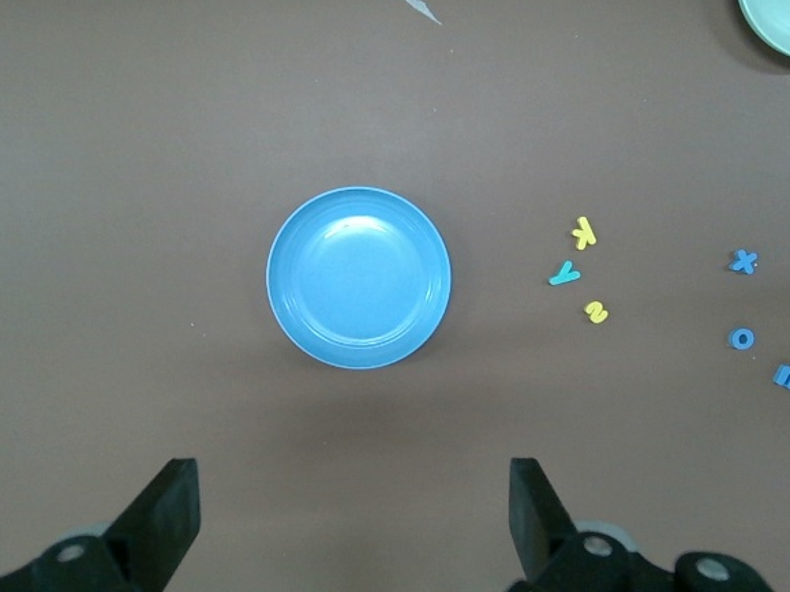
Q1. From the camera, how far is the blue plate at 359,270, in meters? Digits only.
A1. 0.585

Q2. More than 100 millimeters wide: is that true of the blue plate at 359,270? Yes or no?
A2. Yes

